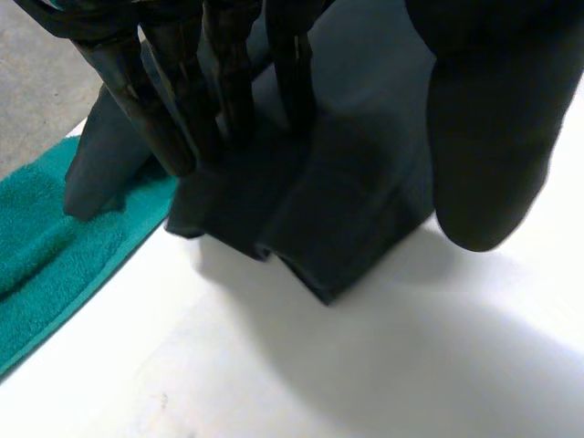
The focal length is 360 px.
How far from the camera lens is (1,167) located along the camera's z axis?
55.8 centimetres

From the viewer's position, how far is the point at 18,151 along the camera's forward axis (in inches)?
22.40

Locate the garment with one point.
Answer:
[347, 210]

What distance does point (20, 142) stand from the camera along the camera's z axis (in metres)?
0.567
